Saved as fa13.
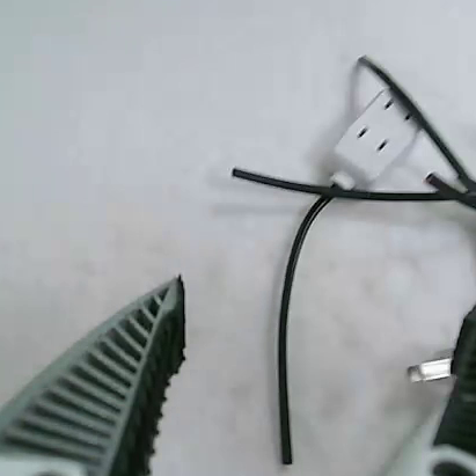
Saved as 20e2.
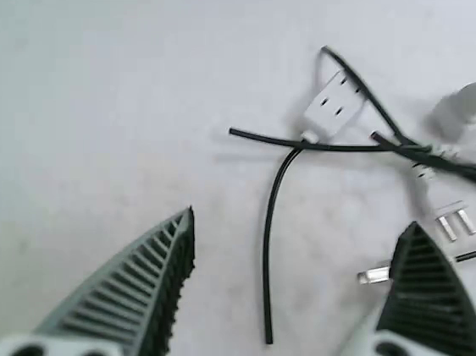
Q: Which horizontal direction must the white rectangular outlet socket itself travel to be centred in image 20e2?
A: Left
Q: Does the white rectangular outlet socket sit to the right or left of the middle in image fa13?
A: Right
